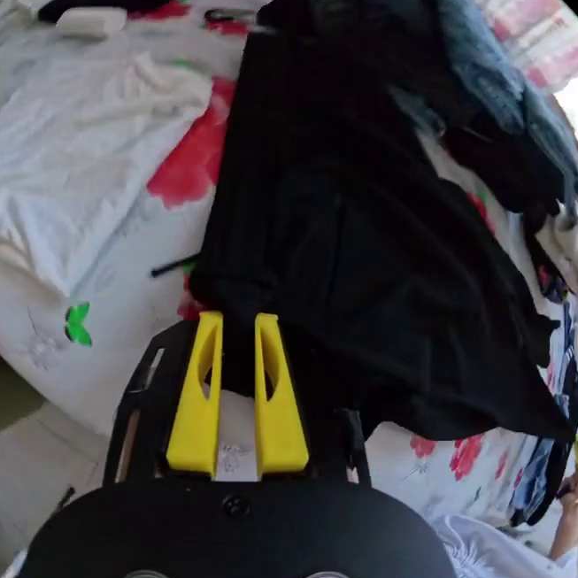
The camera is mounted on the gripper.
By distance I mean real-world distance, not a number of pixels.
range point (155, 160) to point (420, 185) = 29.1 cm
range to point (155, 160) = 19.6 cm
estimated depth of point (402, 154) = 26.7 cm
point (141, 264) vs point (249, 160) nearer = point (141, 264)
